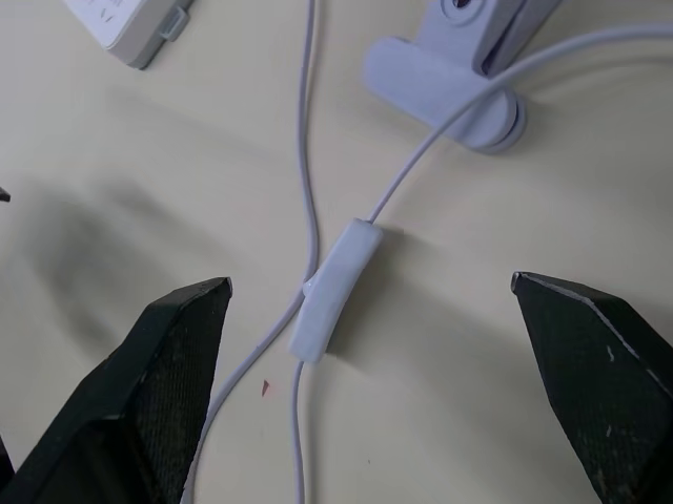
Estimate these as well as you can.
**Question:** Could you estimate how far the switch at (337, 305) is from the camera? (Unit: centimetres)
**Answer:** Looks like 16 centimetres.

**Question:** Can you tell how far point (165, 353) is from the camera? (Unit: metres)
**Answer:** That's 0.07 metres.

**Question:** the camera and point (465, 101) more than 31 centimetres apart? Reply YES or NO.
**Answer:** NO

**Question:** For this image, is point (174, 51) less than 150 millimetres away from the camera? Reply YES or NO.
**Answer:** NO

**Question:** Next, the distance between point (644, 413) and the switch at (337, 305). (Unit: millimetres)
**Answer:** Approximately 108 millimetres.

